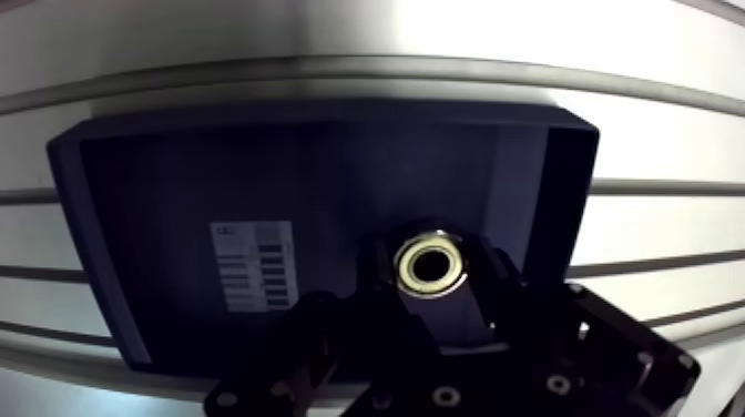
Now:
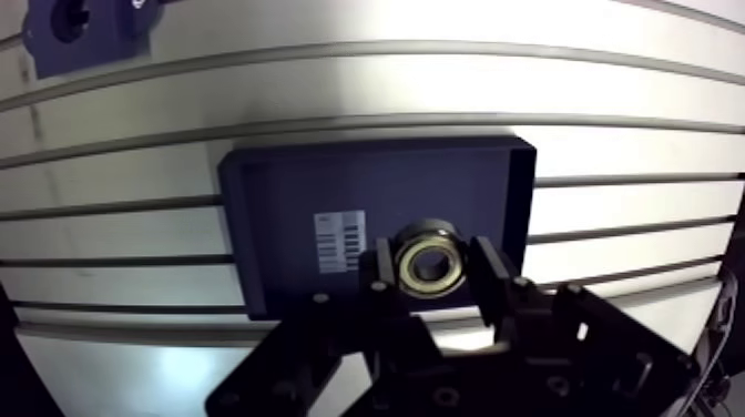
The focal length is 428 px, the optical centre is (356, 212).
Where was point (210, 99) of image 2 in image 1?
[60, 39]
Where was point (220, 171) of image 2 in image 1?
[51, 152]
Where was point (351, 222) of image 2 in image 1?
[271, 239]
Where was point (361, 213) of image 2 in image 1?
[287, 226]
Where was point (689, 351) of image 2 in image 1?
[725, 402]
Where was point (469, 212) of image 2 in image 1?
[471, 230]
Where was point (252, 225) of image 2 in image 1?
[114, 237]
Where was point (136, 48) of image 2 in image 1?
out of view
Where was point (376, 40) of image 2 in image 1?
out of view
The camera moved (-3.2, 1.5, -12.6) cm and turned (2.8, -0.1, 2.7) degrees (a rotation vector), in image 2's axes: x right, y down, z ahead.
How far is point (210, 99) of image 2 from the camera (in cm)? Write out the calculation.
Same point in image 1: (60, 39)
Lens distortion: too large to triangulate
Depth ≈ 27.0 cm
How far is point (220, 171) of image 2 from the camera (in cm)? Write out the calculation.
Same point in image 1: (51, 152)
Lens distortion: too large to triangulate
Depth ≈ 25.8 cm
